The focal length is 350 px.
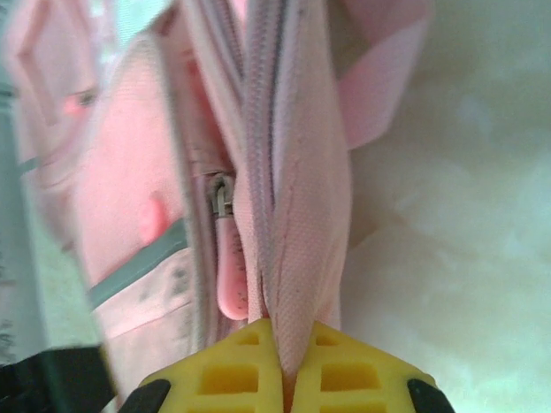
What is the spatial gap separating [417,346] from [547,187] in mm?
85

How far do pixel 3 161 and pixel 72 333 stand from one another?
0.34 meters

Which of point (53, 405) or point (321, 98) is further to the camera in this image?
point (53, 405)

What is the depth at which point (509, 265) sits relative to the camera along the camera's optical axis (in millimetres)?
130

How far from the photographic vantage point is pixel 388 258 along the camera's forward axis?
0.16 metres

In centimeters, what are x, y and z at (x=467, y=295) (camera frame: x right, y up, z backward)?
(7.9, -3.7, -14.1)

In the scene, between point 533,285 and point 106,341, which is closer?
point 533,285

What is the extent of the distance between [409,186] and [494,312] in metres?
0.06

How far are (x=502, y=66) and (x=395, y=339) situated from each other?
0.404 feet

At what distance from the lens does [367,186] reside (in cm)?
16.7

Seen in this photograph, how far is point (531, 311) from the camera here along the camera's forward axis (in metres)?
0.13

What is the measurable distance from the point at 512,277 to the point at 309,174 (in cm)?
10.4

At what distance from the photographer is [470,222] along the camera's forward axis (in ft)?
0.45

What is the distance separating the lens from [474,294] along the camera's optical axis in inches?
5.48

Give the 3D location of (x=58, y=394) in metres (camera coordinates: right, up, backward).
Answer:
(-0.137, -0.119, -0.217)

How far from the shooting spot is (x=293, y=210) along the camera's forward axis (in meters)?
0.07

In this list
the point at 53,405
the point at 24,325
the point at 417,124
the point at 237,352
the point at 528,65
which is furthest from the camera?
the point at 24,325

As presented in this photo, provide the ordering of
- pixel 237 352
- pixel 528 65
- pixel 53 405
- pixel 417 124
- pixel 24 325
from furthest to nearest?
pixel 24 325 > pixel 53 405 > pixel 417 124 > pixel 528 65 > pixel 237 352

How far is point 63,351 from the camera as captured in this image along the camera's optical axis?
22.6cm

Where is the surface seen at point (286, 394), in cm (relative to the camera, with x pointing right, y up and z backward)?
(0.2, -3.6, -6.5)

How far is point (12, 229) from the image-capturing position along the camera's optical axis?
606mm

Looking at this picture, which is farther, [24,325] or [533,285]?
[24,325]
